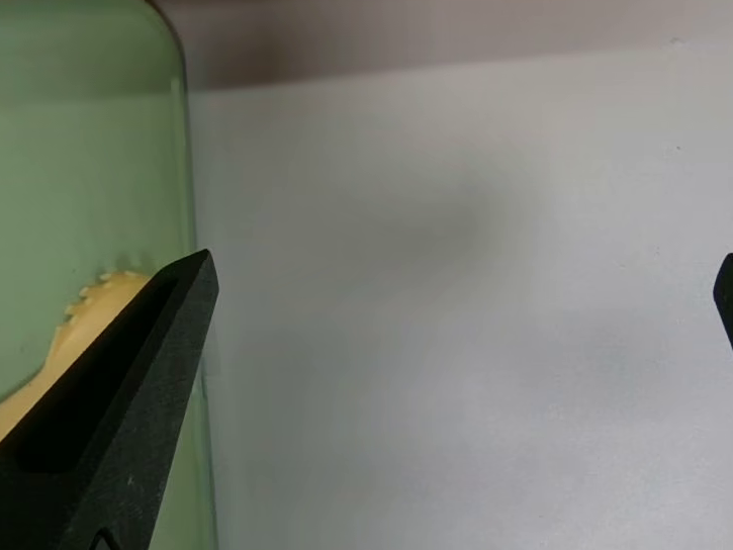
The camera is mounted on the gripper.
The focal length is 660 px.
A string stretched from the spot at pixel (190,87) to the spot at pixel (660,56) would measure 19 centimetres.
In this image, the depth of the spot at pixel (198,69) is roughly 28 centimetres.
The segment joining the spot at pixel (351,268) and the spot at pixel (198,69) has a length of 10 centimetres.
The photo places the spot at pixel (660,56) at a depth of 25 centimetres.
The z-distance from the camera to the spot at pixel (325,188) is 27 centimetres.
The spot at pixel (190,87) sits 28 centimetres from the camera.
